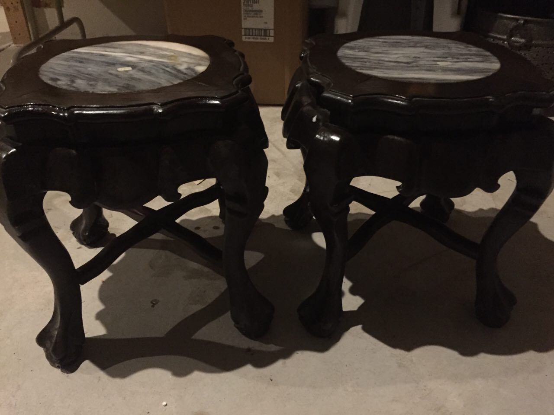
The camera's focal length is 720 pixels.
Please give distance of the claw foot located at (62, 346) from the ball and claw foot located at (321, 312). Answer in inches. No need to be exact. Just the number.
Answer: 18
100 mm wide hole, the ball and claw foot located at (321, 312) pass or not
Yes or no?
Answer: yes
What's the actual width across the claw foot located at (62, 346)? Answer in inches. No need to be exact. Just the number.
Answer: 3
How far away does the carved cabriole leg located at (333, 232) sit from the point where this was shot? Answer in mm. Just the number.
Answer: 1210
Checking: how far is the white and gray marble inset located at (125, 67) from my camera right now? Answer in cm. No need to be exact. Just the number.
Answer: 120
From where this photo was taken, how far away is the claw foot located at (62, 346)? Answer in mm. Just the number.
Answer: 1236
